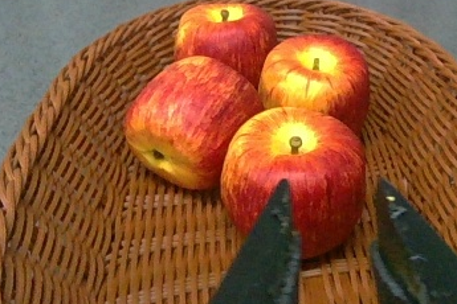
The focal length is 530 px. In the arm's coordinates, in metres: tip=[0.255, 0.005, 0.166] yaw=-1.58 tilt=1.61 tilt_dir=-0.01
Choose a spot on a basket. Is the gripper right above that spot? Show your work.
Basket: at (92, 265)
Going straight down, the gripper lands: below the image
Error right in the image ≈ -0.093 m
Error up in the image ≈ 0.094 m
Image right, in the arm's axes = (cos(yaw), sin(yaw)) = (cos(-1.58), sin(-1.58)) = (-0.009, -1.000)
Image up, in the arm's axes = (-sin(yaw), cos(yaw)) = (1.000, -0.009)
Move = error right × image right + error up × image up = -0.093 × (-0.009, -1.000) + 0.094 × (1.000, -0.009) = (0.095, 0.092) m
Goal = tip + move = (0.255, 0.005) + (0.095, 0.092) = (0.350, 0.097) m
Distance to move = √(0.095² + 0.092²) = 0.132 m
Lined up (within 0.02 m)? 0.132 ≥ 0.02, so no
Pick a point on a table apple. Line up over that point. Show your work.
Table apple: at (186, 114)
Going straight down, the gripper lands: below the image
Error right in the image ≈ -0.053 m
Error up in the image ≈ 0.145 m
Image right, in the arm's axes = (cos(yaw), sin(yaw)) = (cos(-1.58), sin(-1.58)) = (-0.009, -1.000)
Image up, in the arm's axes = (-sin(yaw), cos(yaw)) = (1.000, -0.009)
Move = error right × image right + error up × image up = -0.053 × (-0.009, -1.000) + 0.145 × (1.000, -0.009) = (0.145, 0.052) m
Goal = tip + move = (0.255, 0.005) + (0.145, 0.052) = (0.400, 0.057) m
Distance to move = √(0.145² + 0.052²) = 0.154 m
Lined up to begin with (within 0.02 m)? 0.154 ≥ 0.02, so no
